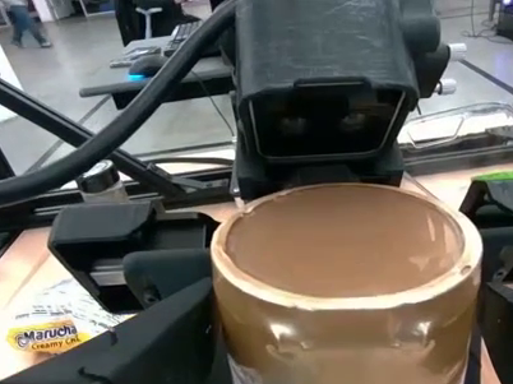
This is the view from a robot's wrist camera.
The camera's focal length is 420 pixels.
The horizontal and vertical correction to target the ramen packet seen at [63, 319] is 23.5 centimeters to the left and 15.1 centimeters down.
